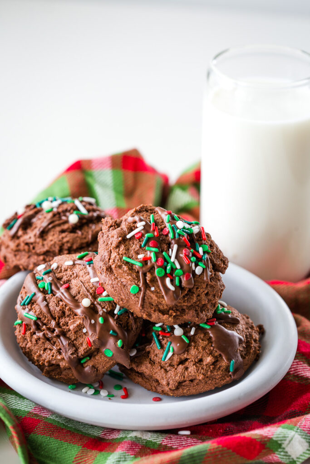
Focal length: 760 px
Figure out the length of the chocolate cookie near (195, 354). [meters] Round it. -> 0.06 m.
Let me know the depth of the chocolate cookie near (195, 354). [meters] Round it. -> 0.33 m.
